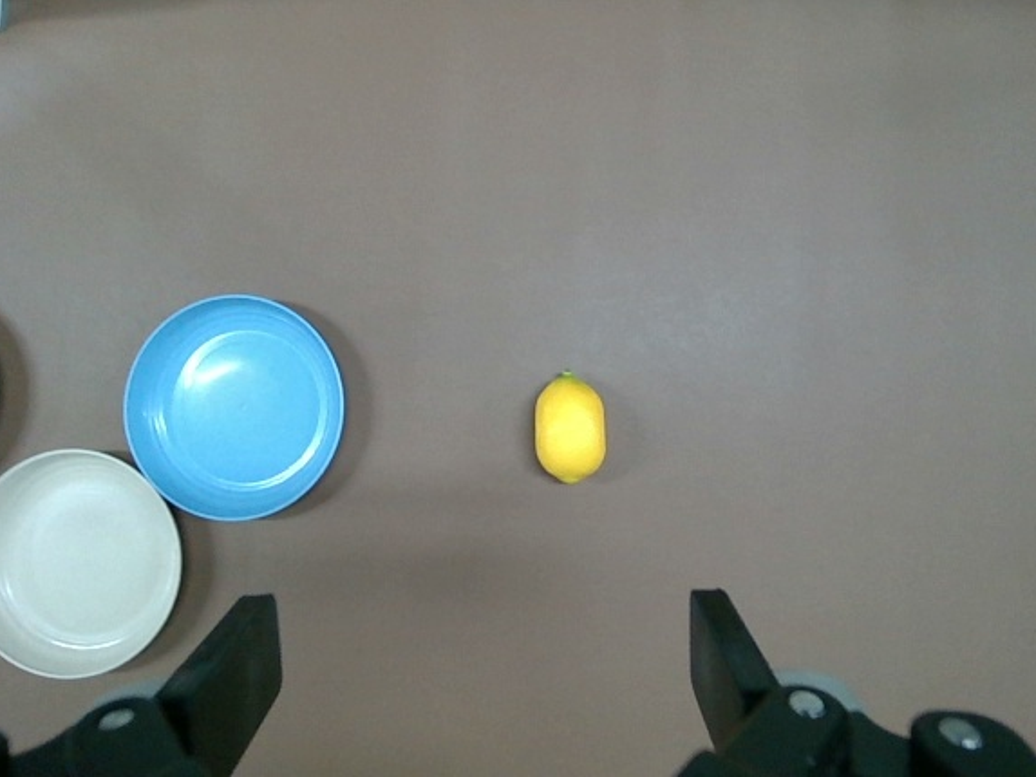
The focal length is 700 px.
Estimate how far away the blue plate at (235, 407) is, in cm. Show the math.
Physical span ≈ 19.6 cm
Edge pixels: (234, 295), (234, 521)
Span in pixels = 521 − 295 = 226 px
Distance from the camera = focal length × physical span / span in pixels = 700 × 19.6 / 226 = 60.7 cm
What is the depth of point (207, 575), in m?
0.623
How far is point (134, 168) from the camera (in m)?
0.651
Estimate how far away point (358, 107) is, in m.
0.643
